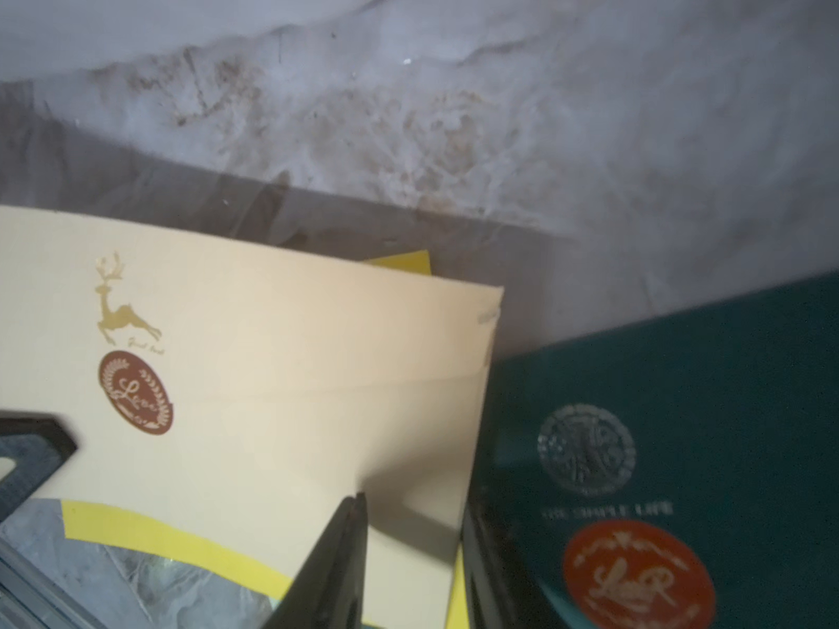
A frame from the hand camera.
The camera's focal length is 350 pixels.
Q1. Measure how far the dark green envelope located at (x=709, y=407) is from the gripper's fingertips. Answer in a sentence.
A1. The gap from the gripper tips to the dark green envelope located at (x=709, y=407) is around 7.2 centimetres.

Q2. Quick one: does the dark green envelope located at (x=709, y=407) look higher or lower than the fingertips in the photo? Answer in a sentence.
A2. The dark green envelope located at (x=709, y=407) is higher in the photo.

